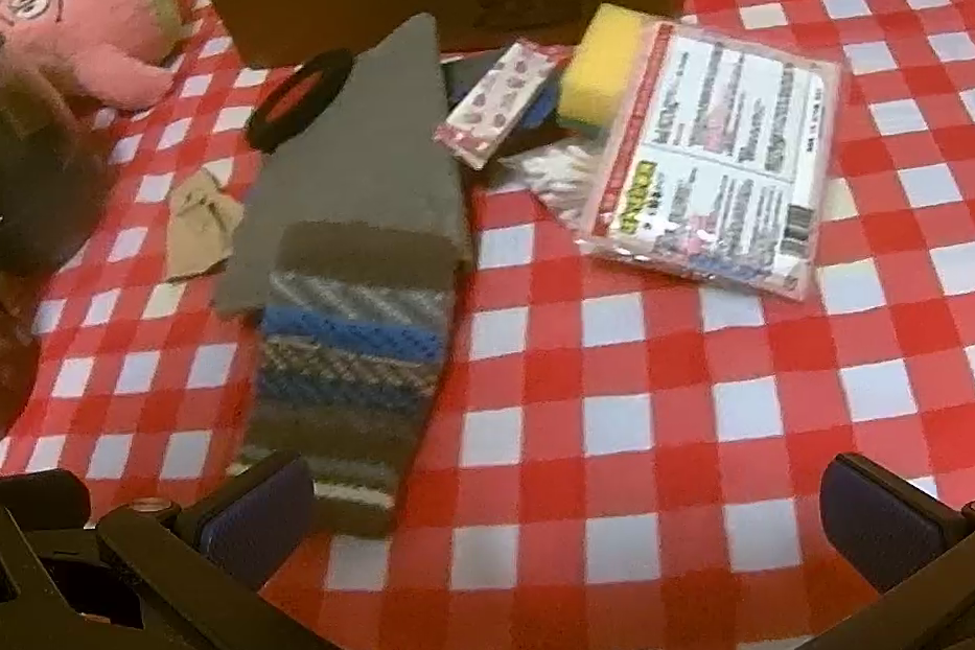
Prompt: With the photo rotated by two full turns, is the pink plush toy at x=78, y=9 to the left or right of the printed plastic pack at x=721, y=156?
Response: Left

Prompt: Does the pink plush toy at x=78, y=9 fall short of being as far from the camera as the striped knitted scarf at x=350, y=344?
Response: No

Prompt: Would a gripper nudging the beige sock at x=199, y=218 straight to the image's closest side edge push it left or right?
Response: Left

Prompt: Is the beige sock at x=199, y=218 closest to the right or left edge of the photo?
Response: Left

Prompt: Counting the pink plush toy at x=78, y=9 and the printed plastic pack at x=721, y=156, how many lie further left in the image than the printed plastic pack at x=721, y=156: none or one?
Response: One

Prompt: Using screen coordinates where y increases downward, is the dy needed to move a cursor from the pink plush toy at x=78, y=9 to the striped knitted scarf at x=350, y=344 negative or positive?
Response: Positive

